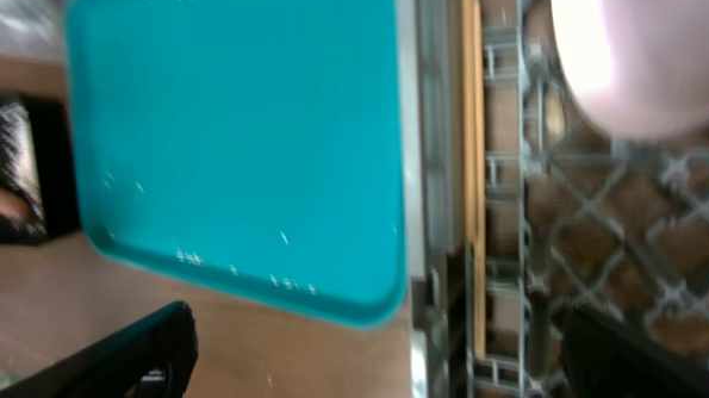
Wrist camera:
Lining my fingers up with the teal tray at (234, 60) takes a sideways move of 13.5 cm to the left.
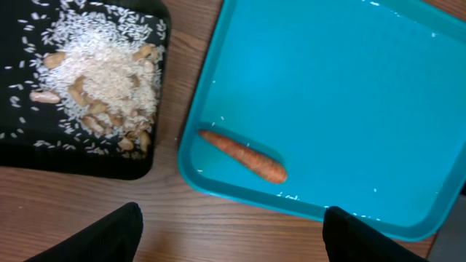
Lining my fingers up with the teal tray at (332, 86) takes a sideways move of 12.6 cm to the right.
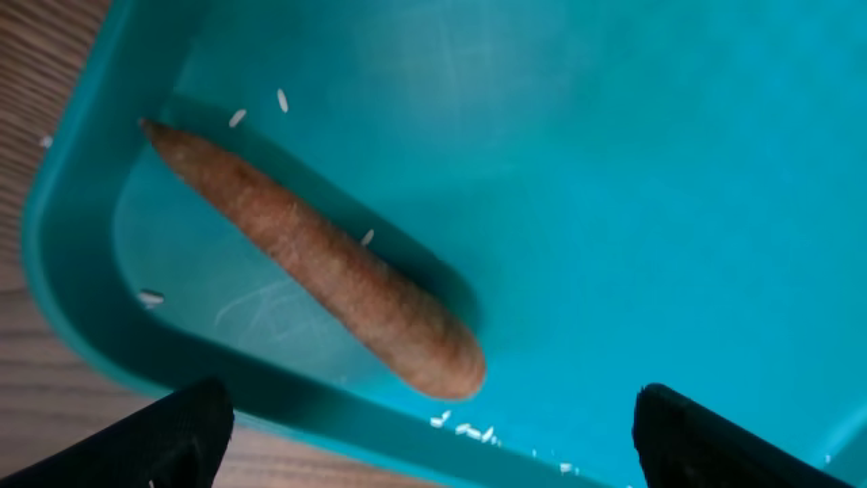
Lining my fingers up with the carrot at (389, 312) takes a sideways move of 1.3 cm to the left.
